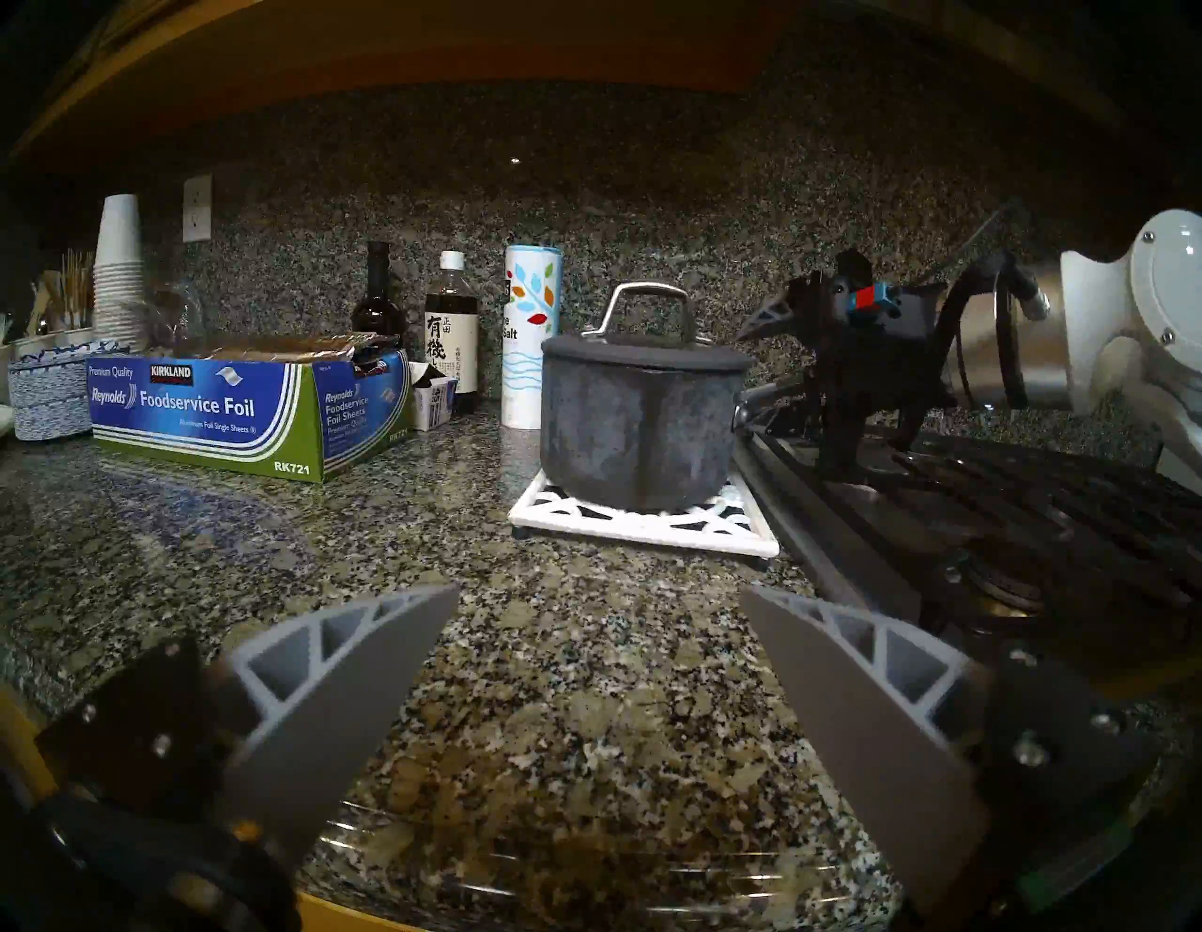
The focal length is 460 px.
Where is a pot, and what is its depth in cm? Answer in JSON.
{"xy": [636, 406], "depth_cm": 28.5}
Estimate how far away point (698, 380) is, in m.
0.279
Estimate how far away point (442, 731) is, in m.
0.158
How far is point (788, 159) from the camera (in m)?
0.567
